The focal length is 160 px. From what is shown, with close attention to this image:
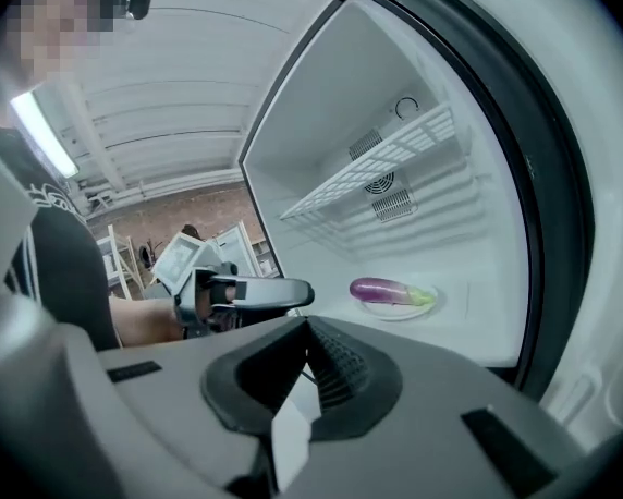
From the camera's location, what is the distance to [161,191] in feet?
6.599

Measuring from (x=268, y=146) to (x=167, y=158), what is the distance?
297.3 cm

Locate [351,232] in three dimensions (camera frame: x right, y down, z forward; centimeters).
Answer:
(11.6, -4.9, 47.2)

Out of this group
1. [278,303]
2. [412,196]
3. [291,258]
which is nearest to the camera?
[278,303]

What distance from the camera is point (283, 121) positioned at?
0.264 metres

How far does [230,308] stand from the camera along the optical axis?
164 millimetres

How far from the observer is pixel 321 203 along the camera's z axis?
39.0 cm

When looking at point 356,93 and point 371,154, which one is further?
point 356,93

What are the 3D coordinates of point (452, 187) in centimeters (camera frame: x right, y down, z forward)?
(26.8, -11.3, 24.4)

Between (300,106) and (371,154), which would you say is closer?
(371,154)

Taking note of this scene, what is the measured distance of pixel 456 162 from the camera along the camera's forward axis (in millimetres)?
219

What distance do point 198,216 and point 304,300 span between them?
10.494ft

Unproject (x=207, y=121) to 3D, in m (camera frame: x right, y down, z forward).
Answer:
(-1.447, -1.752, 1.681)

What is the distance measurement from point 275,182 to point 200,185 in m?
2.942

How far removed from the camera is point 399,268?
39.5 cm

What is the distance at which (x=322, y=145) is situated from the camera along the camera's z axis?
0.374 m

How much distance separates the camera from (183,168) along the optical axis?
2344mm

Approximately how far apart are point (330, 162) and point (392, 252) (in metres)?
0.299

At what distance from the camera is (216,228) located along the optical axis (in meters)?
2.747

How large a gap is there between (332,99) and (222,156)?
10.716 feet

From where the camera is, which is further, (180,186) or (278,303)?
(180,186)

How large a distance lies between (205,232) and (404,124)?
3.134 metres

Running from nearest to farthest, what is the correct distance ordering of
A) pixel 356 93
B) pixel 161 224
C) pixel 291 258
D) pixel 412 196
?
pixel 356 93 → pixel 412 196 → pixel 291 258 → pixel 161 224
